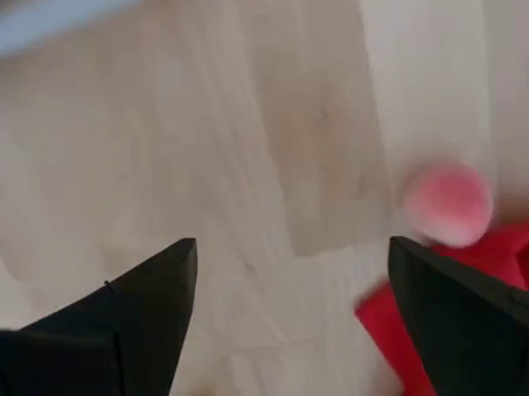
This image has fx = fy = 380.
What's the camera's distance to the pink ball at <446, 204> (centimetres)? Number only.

14.9

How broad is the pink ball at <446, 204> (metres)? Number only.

0.036

